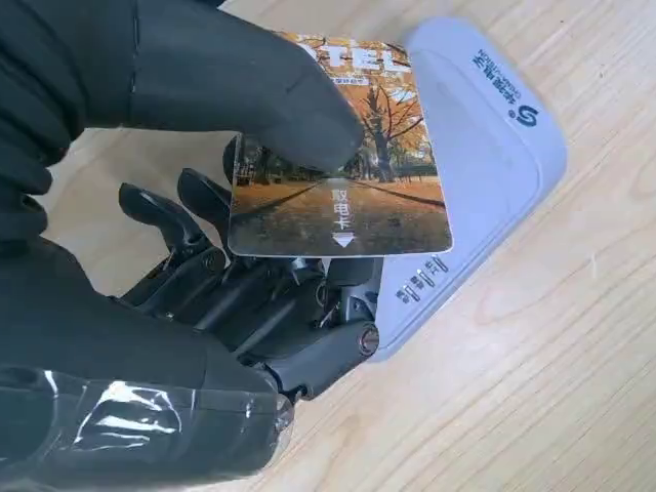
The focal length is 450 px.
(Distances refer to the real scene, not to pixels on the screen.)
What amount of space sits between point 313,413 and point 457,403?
67 mm

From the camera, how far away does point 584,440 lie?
21.3 cm

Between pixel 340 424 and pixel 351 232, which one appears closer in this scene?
pixel 351 232

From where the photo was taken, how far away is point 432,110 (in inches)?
6.73

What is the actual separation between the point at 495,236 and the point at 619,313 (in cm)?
9.4

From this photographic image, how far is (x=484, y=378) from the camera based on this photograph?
0.202 meters

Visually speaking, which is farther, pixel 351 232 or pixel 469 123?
pixel 469 123

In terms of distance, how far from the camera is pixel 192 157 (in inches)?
7.43

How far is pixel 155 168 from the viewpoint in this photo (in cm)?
18.7

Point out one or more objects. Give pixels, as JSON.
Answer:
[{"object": "card", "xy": [343, 195]}]

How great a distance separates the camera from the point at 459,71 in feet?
0.568

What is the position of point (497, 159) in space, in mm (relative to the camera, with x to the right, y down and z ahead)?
(68, -34, 173)

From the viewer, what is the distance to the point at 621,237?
8.14 inches

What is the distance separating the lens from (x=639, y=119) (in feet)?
0.663

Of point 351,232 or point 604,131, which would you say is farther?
point 604,131

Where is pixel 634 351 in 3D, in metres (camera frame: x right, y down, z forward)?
(0.154, 0.053, 0.214)

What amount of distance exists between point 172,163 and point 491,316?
6.12 inches

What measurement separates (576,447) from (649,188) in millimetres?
133
